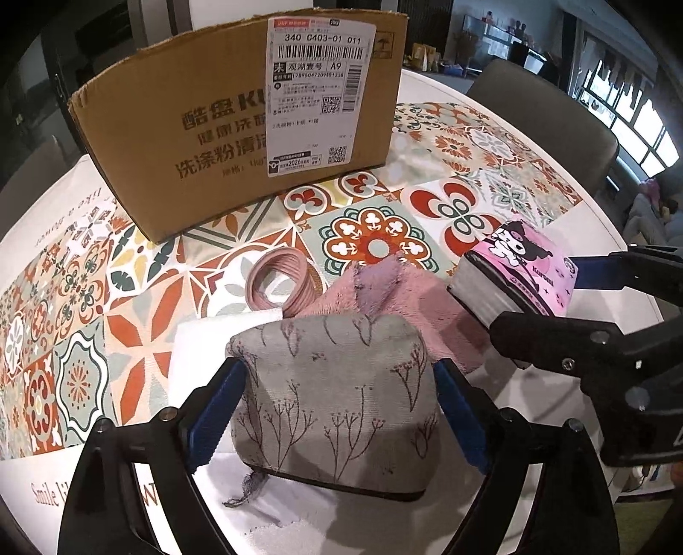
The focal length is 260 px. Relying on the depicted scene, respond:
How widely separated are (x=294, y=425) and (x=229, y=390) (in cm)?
3.0

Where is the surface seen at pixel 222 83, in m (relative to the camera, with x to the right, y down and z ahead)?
(-0.069, -0.122, 0.107)

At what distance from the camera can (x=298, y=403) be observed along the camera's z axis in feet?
0.32

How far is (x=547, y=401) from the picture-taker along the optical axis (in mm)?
131

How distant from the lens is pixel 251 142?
0.15 m

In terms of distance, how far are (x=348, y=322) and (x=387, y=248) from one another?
0.10 m

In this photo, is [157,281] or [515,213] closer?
[157,281]

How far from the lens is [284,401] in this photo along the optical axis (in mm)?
100

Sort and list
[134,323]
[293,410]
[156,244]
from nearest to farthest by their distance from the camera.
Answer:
[293,410] < [134,323] < [156,244]

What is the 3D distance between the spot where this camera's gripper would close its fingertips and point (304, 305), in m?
0.04

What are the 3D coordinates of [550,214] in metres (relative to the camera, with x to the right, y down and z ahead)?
(0.251, -0.089, 0.225)

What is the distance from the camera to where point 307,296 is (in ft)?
0.50

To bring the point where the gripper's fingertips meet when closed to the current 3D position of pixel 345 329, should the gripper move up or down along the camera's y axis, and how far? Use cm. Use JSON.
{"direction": "up", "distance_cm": 2.0}

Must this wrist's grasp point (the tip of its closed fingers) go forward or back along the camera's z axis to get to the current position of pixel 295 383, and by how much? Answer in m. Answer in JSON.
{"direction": "back", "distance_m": 0.031}

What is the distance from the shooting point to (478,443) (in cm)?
6.3

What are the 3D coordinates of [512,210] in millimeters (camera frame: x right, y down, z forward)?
(181, -83, 220)

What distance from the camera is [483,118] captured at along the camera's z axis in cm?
34.3

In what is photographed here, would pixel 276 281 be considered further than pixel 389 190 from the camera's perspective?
No

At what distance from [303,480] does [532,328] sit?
4.32 inches

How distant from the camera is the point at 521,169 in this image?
0.874ft

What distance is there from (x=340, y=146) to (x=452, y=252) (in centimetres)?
12.3

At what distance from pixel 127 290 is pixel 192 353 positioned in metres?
0.09

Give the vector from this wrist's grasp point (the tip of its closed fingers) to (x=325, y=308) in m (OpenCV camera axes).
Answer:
(-0.007, -0.025, 0.008)

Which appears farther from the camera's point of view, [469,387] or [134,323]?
[134,323]

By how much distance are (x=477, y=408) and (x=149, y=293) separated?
0.21 m

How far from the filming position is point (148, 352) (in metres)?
0.14

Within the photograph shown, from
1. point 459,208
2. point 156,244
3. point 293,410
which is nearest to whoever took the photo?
point 293,410
